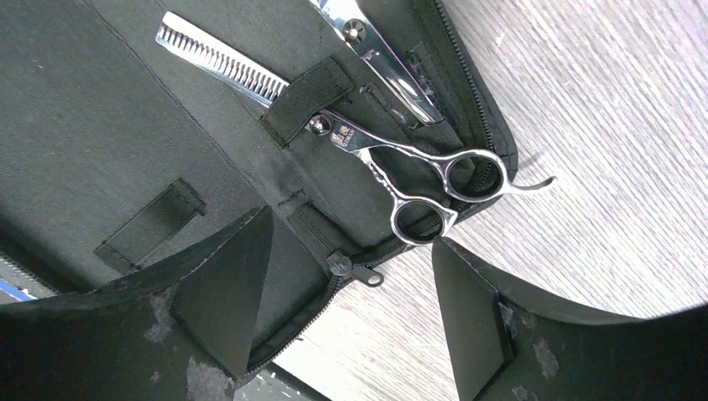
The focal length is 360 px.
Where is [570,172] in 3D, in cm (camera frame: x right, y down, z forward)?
(9.7, -1.3, 16.3)

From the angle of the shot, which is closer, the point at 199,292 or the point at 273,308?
the point at 199,292

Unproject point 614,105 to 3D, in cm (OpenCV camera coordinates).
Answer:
(10.7, -4.0, 14.8)

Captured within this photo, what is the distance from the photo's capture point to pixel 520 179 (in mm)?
165

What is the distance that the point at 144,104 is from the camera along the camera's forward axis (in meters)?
0.148

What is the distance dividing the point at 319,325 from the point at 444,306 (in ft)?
0.361

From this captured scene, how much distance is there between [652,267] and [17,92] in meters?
0.295

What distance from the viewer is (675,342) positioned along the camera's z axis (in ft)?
0.131

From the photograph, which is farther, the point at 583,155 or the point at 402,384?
the point at 402,384

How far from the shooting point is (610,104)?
148mm

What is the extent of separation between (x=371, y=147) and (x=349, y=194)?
2.6cm

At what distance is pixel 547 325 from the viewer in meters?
0.060

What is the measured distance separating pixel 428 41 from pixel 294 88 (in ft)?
0.180

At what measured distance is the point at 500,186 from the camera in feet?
0.507

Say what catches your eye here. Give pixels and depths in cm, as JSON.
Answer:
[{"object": "zip case", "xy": [100, 125], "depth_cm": 14.6}, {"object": "table", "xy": [601, 100], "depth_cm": 14.7}, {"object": "toothed scissors", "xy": [357, 149], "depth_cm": 15.3}, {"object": "elastic strap", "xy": [305, 98], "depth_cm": 14.5}]

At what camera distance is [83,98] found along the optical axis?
142mm

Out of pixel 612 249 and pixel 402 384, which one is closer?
pixel 612 249

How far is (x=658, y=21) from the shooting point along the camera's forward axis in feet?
0.437
